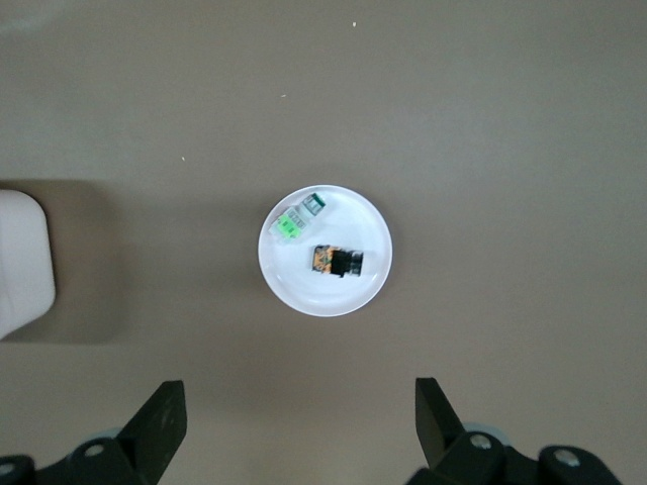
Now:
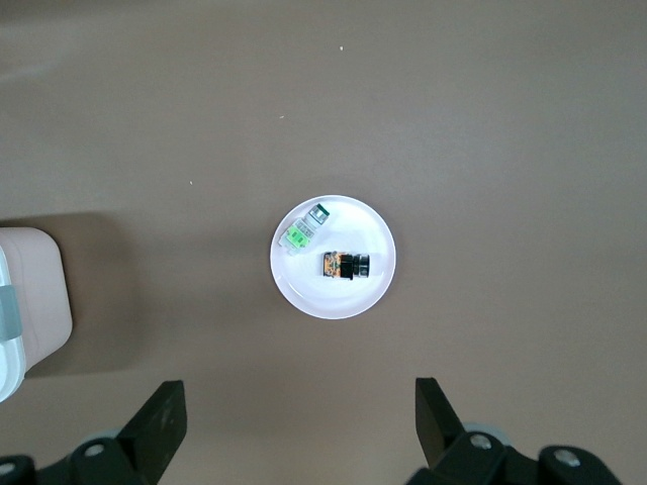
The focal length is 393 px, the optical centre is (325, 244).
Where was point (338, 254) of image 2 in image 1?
[330, 248]
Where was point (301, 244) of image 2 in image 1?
[292, 234]
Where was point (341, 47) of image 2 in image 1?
[354, 24]
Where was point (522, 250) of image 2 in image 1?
[530, 262]
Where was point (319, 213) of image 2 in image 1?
[314, 203]
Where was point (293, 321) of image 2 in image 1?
[279, 313]
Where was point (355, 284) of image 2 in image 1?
[346, 282]
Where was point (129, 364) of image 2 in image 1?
[110, 339]
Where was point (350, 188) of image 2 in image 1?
[350, 179]
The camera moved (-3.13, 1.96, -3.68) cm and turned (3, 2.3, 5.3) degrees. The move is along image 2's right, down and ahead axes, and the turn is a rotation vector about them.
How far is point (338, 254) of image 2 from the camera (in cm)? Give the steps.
Match in image 1: (330, 248)
Lens distortion: small
With the camera's turn undone = (330, 248) rotated by (-3, -2.3, -5.3) degrees = (316, 269)
Disparity in x = 316 - 338 = -22 px
Pixels from centre = 316 - 325 = -9 px
Depth = (focal length * move right - pixels from centre * move ahead) / disparity = (393 * (-3.13) - (-9) * (-3.68)) / (-22) = (-1230.09 - 33.12) / (-22) = -1263.21 / (-22) = 57.4 cm
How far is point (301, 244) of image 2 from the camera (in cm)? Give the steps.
Match in image 1: (292, 234)
Lens distortion: small
With the camera's turn undone = (292, 234) rotated by (-3, -2.3, -5.3) degrees = (276, 258)
Disparity in x = 276 - 301 = -25 px
Pixels from centre = 276 - 325 = -49 px
Depth = (focal length * move right - pixels from centre * move ahead) / disparity = (393 * (-3.13) - (-49) * (-3.68)) / (-25) = (-1230.09 - 180.32) / (-25) = -1410.41 / (-25) = 56.4 cm
